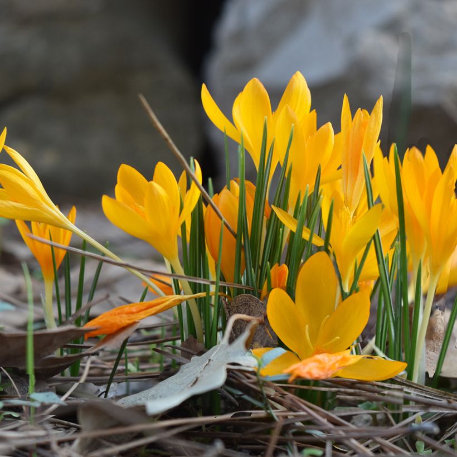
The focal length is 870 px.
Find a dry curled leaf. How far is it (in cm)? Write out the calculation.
Pixel: (197, 374)
Edge pixels: (123, 406), (257, 323)
Size in the image = sqrt((257 - 123)^2 + (406 - 323)^2) = 158 px
Actual size ≈ 6.0 cm
Depth = focal length * actual size / size in the image = 870 * 6.0 / 158 = 33.0 cm
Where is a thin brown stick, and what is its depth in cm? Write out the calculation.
Pixel: (136, 267)
Edge pixels: (27, 235), (259, 290)
Size in the image = sqrt((259 - 27)^2 + (290 - 235)^2) = 238 px
Actual size ≈ 9.7 cm
Depth = focal length * actual size / size in the image = 870 * 9.7 / 238 = 35.5 cm
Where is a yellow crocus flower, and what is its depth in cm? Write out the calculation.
Pixel: (155, 214)
Edge pixels: (125, 164), (202, 339)
Size in the image = sqrt((202 - 125)^2 + (339 - 164)^2) = 191 px
Actual size ≈ 8.0 cm
Depth = focal length * actual size / size in the image = 870 * 8.0 / 191 = 36.4 cm
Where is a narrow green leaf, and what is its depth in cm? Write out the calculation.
Pixel: (402, 254)
Edge pixels: (395, 144), (408, 358)
Size in the image = sqrt((408 - 395)^2 + (358 - 144)^2) = 214 px
Actual size ≈ 9.0 cm
Depth = focal length * actual size / size in the image = 870 * 9.0 / 214 = 36.6 cm
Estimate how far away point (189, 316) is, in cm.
38.8
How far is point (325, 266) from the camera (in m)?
0.352
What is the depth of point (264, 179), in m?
0.369
